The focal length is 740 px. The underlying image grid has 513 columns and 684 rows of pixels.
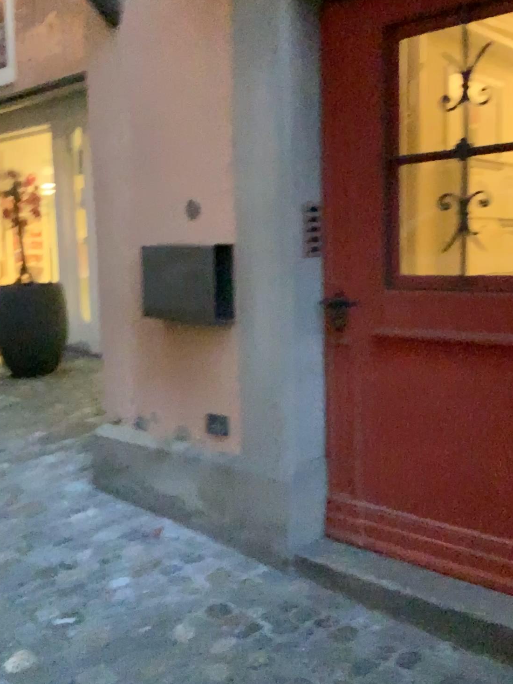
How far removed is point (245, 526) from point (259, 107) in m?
1.49

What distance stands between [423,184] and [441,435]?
173 centimetres

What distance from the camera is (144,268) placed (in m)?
2.89

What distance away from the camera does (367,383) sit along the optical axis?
2.58 m

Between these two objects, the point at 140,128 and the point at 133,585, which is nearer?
the point at 133,585

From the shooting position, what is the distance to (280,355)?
101 inches

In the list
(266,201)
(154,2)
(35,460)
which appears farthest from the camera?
(35,460)

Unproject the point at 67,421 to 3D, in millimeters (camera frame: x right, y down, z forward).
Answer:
(-1056, 445, 4208)

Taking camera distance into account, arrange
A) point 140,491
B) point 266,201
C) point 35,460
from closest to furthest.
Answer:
point 266,201 → point 140,491 → point 35,460

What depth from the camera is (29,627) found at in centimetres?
226

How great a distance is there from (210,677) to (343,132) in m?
1.74

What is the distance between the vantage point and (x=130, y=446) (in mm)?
3170

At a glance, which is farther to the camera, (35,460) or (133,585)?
(35,460)

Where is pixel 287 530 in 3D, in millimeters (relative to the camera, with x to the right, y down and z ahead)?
(108, 655, 2620)

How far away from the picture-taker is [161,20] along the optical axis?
111 inches

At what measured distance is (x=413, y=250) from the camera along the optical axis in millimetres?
3705

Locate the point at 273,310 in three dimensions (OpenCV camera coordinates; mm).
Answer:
(59, -111, 2569)

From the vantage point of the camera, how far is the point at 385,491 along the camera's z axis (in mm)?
2577

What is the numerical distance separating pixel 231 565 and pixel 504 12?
6.53 feet

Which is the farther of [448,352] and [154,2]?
[154,2]

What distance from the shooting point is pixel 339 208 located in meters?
2.58

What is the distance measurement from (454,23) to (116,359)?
6.15 ft

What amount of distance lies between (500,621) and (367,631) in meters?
0.38
